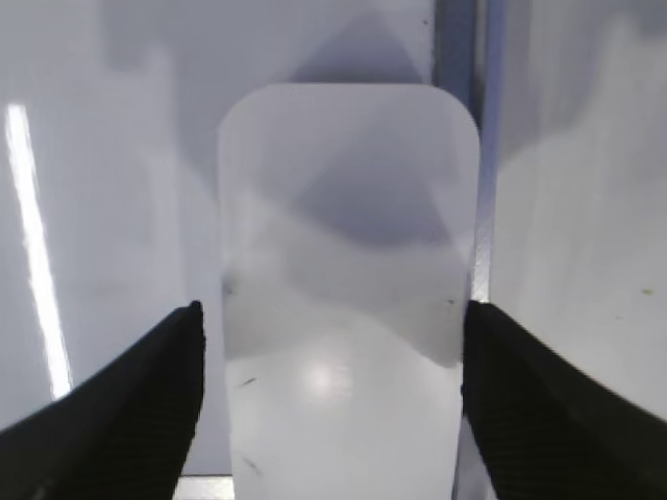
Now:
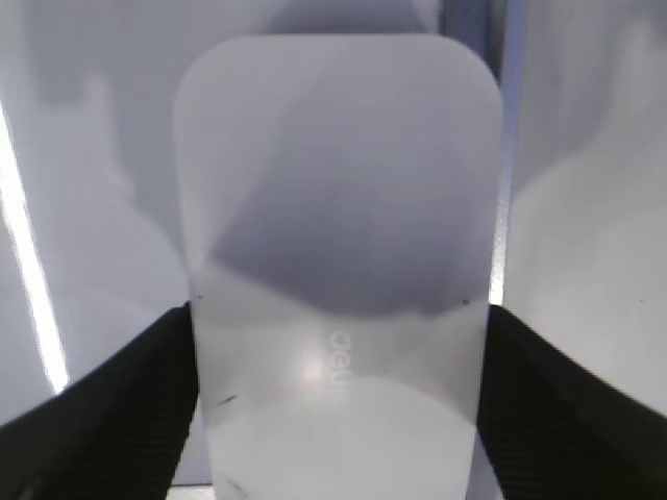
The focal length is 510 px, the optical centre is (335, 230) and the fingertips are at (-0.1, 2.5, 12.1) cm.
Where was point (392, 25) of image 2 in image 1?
[393, 74]
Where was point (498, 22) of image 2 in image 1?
[480, 76]
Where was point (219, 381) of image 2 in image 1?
[241, 365]
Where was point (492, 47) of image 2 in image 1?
[475, 94]
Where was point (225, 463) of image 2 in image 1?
[242, 441]
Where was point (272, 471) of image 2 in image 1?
[284, 450]
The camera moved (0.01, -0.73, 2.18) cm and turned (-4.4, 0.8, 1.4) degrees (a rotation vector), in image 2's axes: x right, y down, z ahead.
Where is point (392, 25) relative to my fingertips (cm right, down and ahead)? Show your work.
Match in image 1: (393, 74)
Lens distortion: small
Corrected for the turn = (393, 74) rotated by (4.4, -0.8, -1.4) degrees = (383, 29)
Shift in x = 383 − 392 = -9 px, too small to triangulate
Estimated depth ≈ 11.5 cm
Right of the camera = (x − centre x) × depth / focal length = (392 − 335) × 11.5 / 510 = 1.3 cm
Down from the camera = (y − centre y) × depth / focal length = (25 − 230) × 11.5 / 510 = -4.6 cm
From the fingertips = (right, down, depth) − fingertips = (1.3, -4.6, 11.5) − (-0.1, 2.5, 12.1) = (1.4, -7.1, -0.6) cm
Is that point where the fingertips would close? no
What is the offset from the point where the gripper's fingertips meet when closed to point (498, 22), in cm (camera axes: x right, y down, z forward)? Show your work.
Match in image 1: (480, 76)
Lens distortion: small
Corrected for the turn = (480, 76) rotated by (4.4, -0.8, -1.4) degrees = (472, 29)
Shift in x = 472 − 498 = -26 px
Pixels from centre = 472 − 335 = 137 px
Depth = (focal length × move right − pixels from centre × move ahead) / shift = (510 × 0.01 − 137 × 2.18) / (-26) = (5.1 − 298.66) / (-26) = -293.56 / (-26) = 11.3 cm
Right of the camera = (x − centre x) × depth / focal length = (498 − 335) × 11.3 / 510 = 3.6 cm
Down from the camera = (y − centre y) × depth / focal length = (22 − 230) × 11.3 / 510 = -4.6 cm
From the fingertips = (right, down, depth) − fingertips = (3.6, -4.6, 11.3) − (-0.1, 2.5, 12.1) = (3.7, -7.1, -0.8) cm
Is that point where the fingertips would close? no
